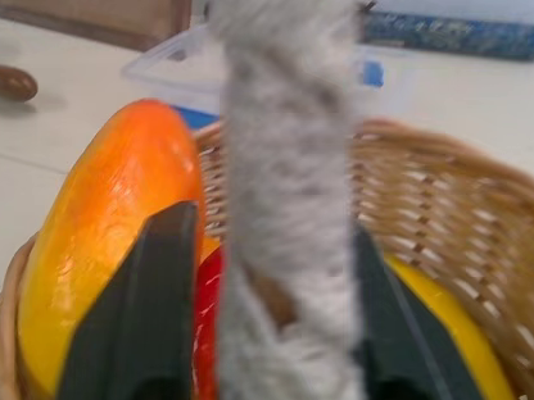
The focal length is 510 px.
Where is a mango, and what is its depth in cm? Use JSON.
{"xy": [137, 168], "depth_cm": 14.6}
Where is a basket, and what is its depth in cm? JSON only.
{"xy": [460, 216], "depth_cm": 21.0}
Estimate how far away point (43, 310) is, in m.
0.124
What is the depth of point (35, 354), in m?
0.120
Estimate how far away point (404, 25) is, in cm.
58.3
